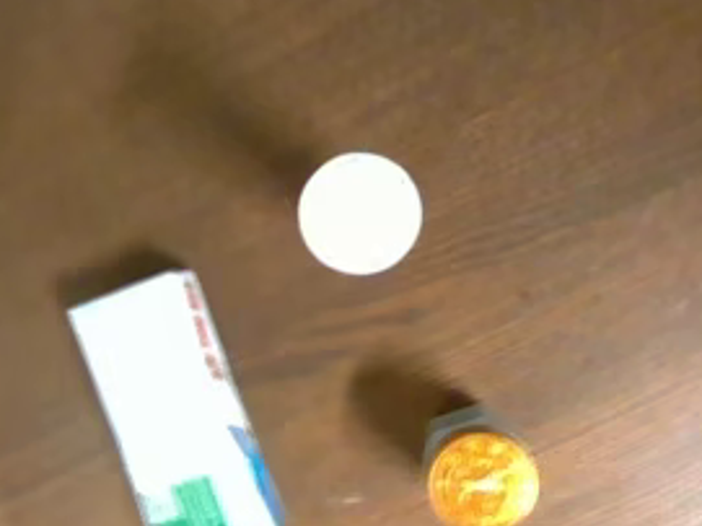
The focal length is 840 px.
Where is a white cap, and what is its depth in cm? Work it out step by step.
Position in the image: (363, 200)
Opposite edges: (299, 213), (420, 213)
Size in the image = 420 - 299 = 121 px
Real size ~ 3.5 cm
Depth = focal length * real size / size in the image = 840 * 3.5 / 121 = 24.3 cm
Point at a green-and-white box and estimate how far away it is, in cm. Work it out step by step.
Position in the image: (148, 343)
Opposite edges: (117, 444), (236, 400)
Size in the image = sqrt((236 - 117)**2 + (444 - 400)**2) = 127 px
Real size ~ 5.4 cm
Depth = focal length * real size / size in the image = 840 * 5.4 / 127 = 35.7 cm
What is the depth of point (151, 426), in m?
0.36
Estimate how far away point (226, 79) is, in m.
0.39
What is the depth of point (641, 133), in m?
0.36
